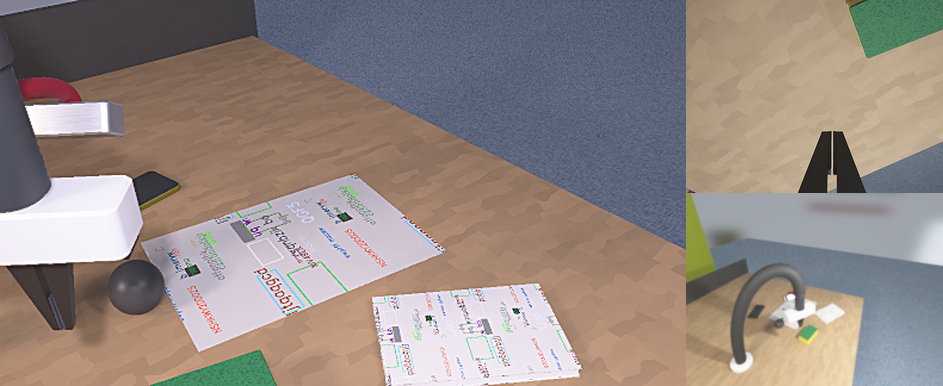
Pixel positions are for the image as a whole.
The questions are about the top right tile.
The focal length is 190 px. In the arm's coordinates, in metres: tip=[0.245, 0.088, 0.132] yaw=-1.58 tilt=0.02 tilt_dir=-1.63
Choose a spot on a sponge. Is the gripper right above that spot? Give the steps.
Sponge: pixel (900, 12)
Going straight down, the gripper lands at: (830, 48)
Error right in the picture: about 0.074 m
Error up in the picture: about 0.055 m
Picture right, in the arm's axes = (cos(yaw), sin(yaw)) = (cos(-1.58), sin(-1.58)) = (-0.009, -1.000)
Picture up, in the arm's axes = (-sin(yaw), cos(yaw)) = (1.000, -0.009)
Move = error right * picture right + error up * picture up = 0.074 * (-0.009, -1.000) + 0.055 * (1.000, -0.009) = (0.054, -0.074) m
Goal = tip + move = (0.245, 0.088) + (0.054, -0.074) = (0.299, 0.014) m
Distance to move = sqrt(0.054^2 + (-0.074)^2) = 0.092 m
Lined up (within 0.02 m)? 0.092 >= 0.02, so no
